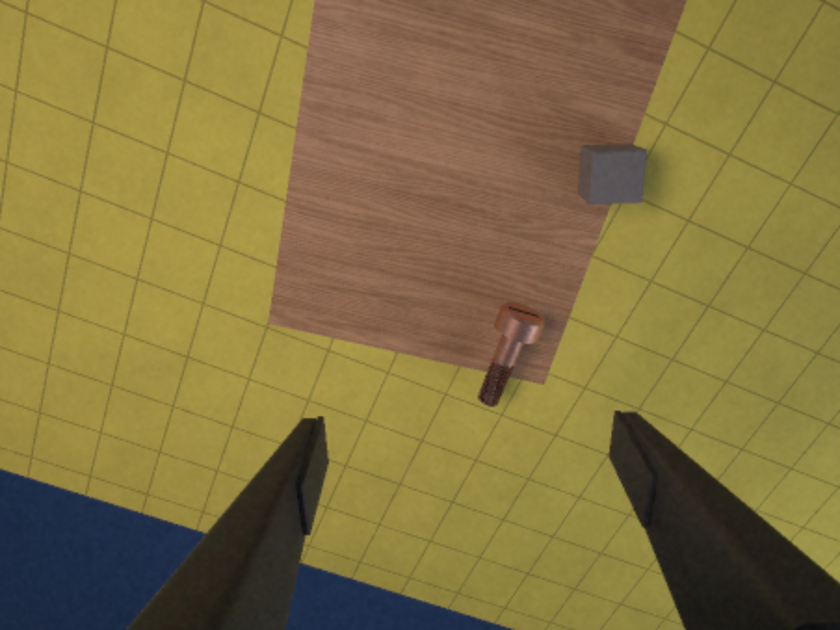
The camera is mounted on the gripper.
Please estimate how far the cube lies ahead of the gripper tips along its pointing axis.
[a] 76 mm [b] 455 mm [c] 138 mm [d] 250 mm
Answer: [d]
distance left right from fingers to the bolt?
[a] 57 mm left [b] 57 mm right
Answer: [b]
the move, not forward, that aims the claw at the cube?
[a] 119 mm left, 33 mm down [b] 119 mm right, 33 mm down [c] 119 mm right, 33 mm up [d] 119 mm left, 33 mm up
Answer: [c]
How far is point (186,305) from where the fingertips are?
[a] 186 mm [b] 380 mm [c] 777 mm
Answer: [b]
